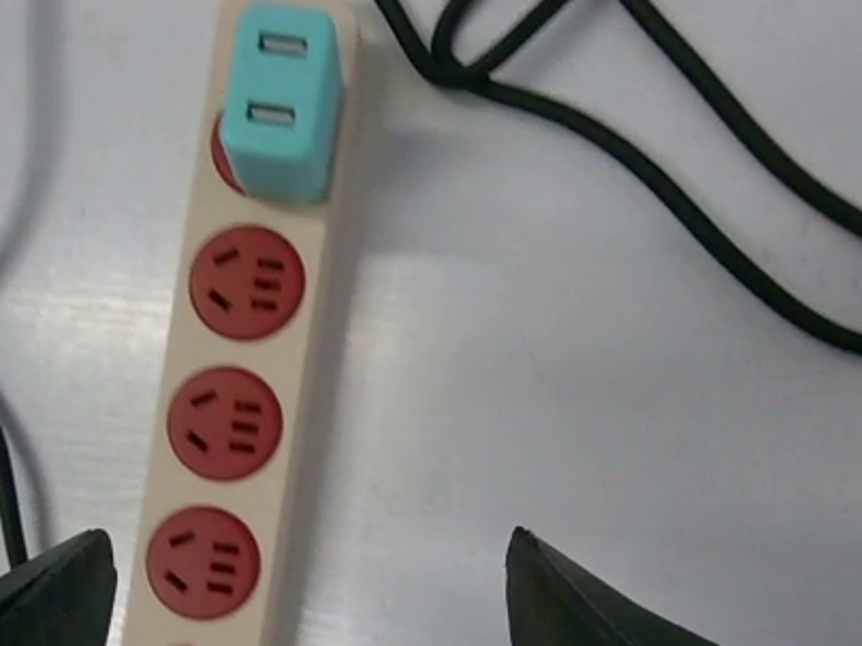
1. Would the NumPy slice img[:, img.shape[1] // 2:] include the power strip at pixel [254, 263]?
No
2. Moving your eyes downward from the top of the picture, which do you hit first: the power strip or the teal plastic charger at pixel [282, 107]?
The teal plastic charger
3. Is it false that the power strip sits left of the photo's centre?
No
4. Would cropping away the left half of the photo leave the teal plastic charger in it?
No
